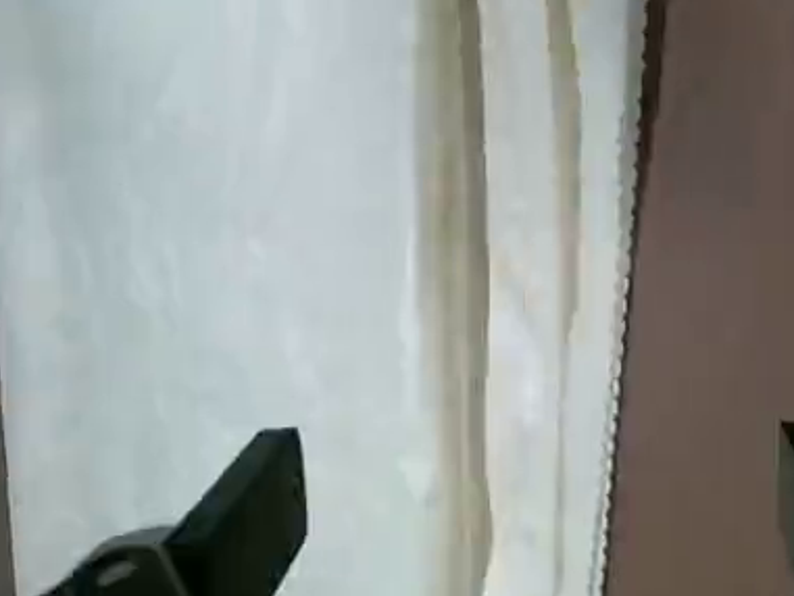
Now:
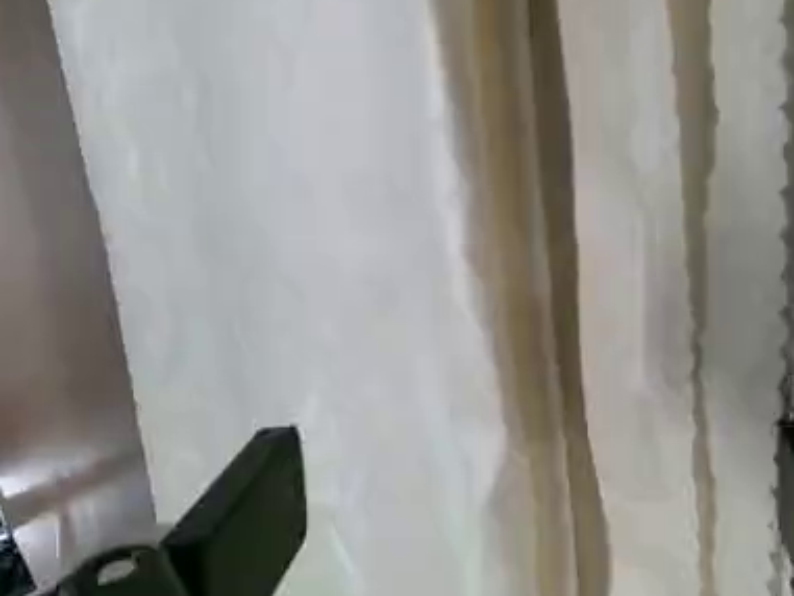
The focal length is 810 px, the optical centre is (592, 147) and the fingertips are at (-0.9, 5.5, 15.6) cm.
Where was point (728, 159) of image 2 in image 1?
[584, 305]
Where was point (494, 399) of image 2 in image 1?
[432, 444]
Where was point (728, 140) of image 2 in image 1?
[585, 294]
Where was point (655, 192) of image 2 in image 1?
[542, 323]
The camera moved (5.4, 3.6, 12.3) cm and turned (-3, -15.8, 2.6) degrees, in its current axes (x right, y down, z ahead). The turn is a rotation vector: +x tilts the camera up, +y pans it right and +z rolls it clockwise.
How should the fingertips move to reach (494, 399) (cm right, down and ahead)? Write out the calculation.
Same point in image 1: (432, 444)
Lens distortion: small
With the camera's turn undone = (432, 444) rotated by (3, 15.8, -2.6) degrees = (671, 395)
Parallax in x = 671 - 494 = 177 px
Pixels from centre = 671 - 592 = 79 px
Depth = (focal length × move right - pixels from centre × move ahead) / parallax = (810 × 5.4 - 79 × 12.3) / 177 = (4374 - 971.7) / 177 = 3402.3 / 177 = 19.2 cm
Right of the camera = (x - centre x) × depth / focal length = (494 - 592) × 19.2 / 810 = -2.3 cm
Down from the camera = (y - centre y) × depth / focal length = (399 - 147) × 19.2 / 810 = 6.0 cm
Offset = (right, down, depth) - fingertips = (-2.3, 6.0, 19.2) - (-0.9, 5.5, 15.6) = (-1.4, 0.5, 3.6) cm
Between the fingers? no
